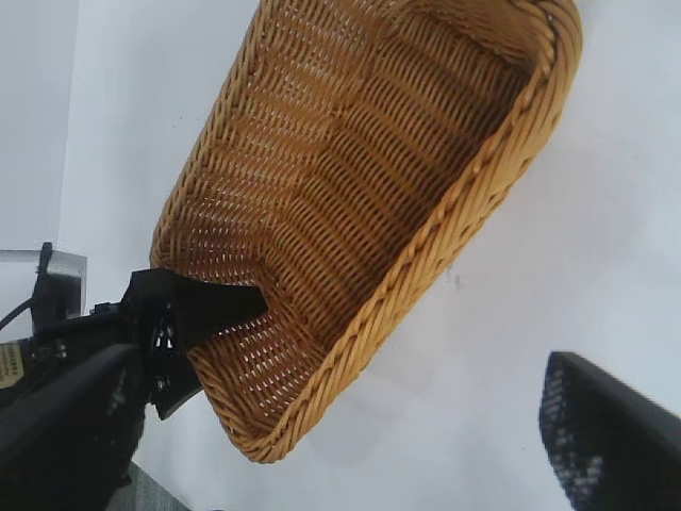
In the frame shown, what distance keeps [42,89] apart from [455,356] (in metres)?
0.618

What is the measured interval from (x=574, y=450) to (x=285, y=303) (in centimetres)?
30.2

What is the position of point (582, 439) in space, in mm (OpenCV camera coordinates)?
(45, 37, 105)

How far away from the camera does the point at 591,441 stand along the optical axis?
0.102m

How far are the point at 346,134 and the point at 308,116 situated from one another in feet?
0.096

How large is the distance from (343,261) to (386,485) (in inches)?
5.78

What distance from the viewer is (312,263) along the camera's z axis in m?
0.391

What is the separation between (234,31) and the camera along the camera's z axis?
0.468m

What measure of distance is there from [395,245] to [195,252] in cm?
14.7

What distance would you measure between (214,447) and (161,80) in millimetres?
349

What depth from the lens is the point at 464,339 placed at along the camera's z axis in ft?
1.028

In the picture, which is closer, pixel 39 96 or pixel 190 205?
pixel 190 205

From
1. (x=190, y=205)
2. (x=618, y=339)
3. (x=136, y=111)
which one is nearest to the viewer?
(x=618, y=339)

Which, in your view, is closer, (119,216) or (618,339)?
(618,339)

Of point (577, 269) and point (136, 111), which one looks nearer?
point (577, 269)

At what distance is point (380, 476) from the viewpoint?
0.354m

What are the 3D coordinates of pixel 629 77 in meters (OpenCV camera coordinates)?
(0.137, -0.080, 0.265)

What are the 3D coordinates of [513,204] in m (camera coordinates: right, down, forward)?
(0.092, -0.021, 0.298)

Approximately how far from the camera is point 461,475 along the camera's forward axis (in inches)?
12.36

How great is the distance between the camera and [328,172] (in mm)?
385

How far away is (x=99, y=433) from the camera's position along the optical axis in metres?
0.101

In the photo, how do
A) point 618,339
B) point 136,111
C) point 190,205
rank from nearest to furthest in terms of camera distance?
point 618,339 → point 190,205 → point 136,111

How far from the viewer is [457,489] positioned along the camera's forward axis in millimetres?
317
